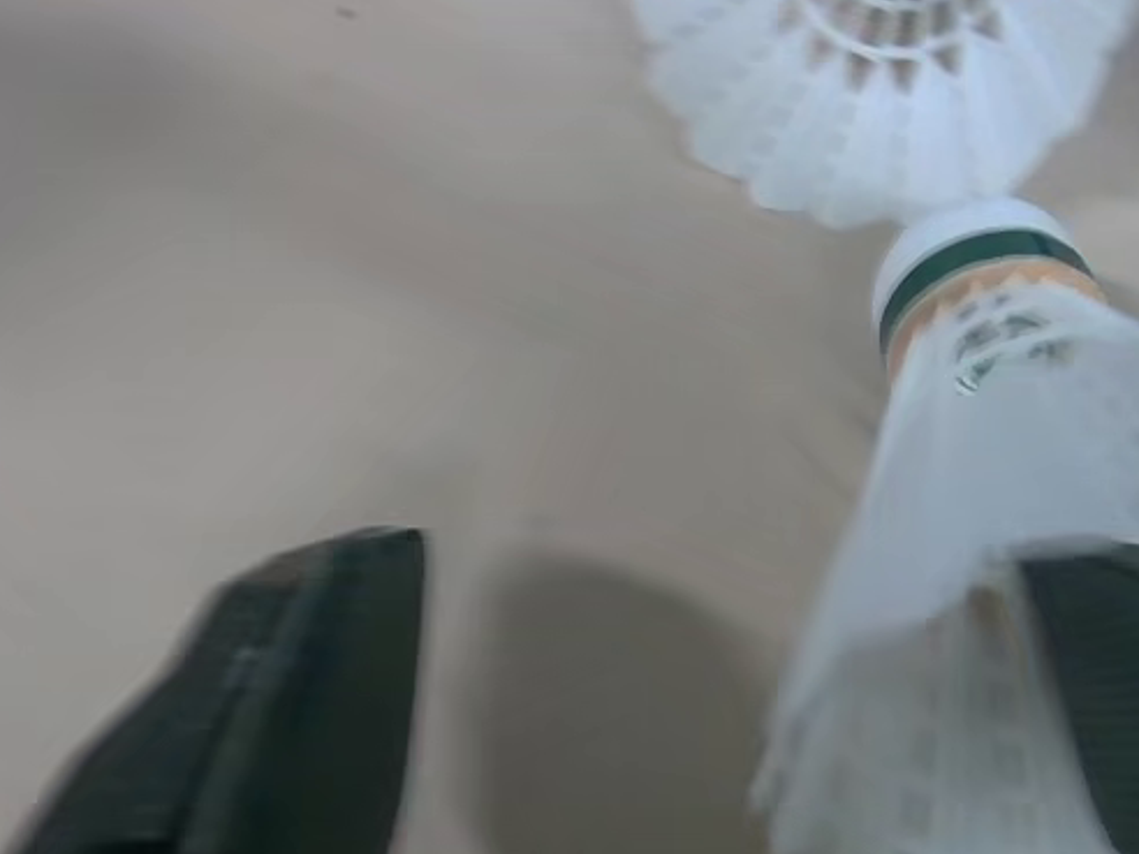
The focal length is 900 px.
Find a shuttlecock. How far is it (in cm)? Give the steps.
Pixel: (869, 65)
Endpoints: (651, 70), (1105, 70)
Span in the image = 1105 - 651 = 454 px
Physical span ≈ 7.7 cm
Distance = focal length × physical span / span in the image = 900 × 7.7 / 454 = 15.3 cm
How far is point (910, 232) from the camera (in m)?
0.126
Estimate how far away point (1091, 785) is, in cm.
8.3
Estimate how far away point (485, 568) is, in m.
0.115
